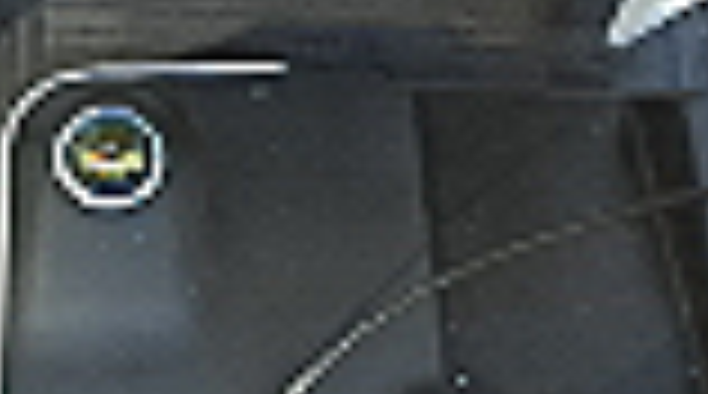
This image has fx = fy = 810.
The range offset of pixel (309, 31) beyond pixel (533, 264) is 247 millimeters.
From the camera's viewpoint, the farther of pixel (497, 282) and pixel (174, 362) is pixel (497, 282).
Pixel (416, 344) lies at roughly 435 millimeters from the camera.
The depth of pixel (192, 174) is 432 millimeters.
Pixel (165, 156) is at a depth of 430 millimeters.
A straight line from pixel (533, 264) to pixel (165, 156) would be 236 millimeters long.
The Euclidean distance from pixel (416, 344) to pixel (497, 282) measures 87 millimeters.
